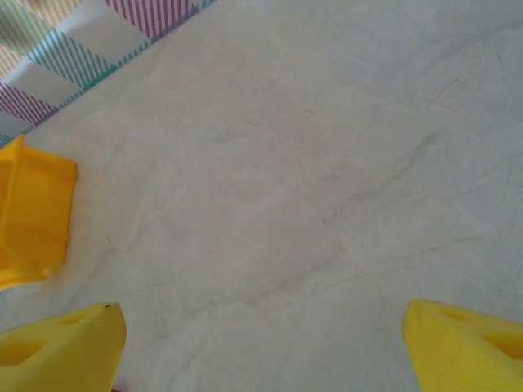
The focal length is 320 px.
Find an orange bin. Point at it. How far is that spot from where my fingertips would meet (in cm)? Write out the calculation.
Where the fingertips would meet: at (262, 318), depth ≈ 9.3 cm
Orange bin: at (33, 212), depth ≈ 39.3 cm
Forward = object depth - fingertip depth = 39.3 - 9.3 = 30.0 cm
Right of the fingertips ≈ -27.9 cm
Down from the fingertips ≈ -1.6 cm
Total distance = sqrt(forward^2 + right^2 + down^2) = sqrt(30.0^2 + (-27.9)^2 + (-1.6)^2) = 41.0 cm
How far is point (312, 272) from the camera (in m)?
0.230
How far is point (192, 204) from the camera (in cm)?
31.4
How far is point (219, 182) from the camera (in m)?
0.300
